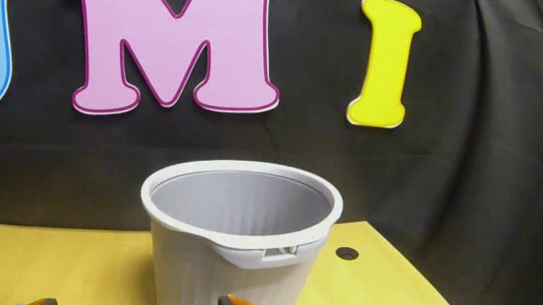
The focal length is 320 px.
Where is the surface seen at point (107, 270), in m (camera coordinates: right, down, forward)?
(-0.277, 0.246, 0.470)

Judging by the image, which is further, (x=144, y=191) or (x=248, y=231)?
(x=248, y=231)

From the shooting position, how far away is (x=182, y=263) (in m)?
0.26

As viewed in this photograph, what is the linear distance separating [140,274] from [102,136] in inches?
11.51

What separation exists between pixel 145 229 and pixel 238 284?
412 millimetres

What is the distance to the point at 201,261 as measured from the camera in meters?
0.25

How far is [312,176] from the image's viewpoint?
396 mm

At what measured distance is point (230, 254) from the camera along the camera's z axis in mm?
230

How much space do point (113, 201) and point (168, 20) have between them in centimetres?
40.1

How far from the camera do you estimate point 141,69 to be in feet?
1.53

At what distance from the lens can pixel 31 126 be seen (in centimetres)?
43.7

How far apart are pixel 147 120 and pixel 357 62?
0.42 m

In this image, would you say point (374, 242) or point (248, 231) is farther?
point (374, 242)

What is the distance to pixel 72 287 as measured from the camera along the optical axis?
15.71 inches

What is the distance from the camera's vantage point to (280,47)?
52.7 centimetres

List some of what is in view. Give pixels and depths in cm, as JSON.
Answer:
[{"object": "garbage bin", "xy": [239, 253], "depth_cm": 23.0}]

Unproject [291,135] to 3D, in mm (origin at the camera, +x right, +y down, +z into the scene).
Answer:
(38, -35, 595)

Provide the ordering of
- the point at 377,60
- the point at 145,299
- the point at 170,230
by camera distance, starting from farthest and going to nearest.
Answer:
the point at 377,60
the point at 145,299
the point at 170,230
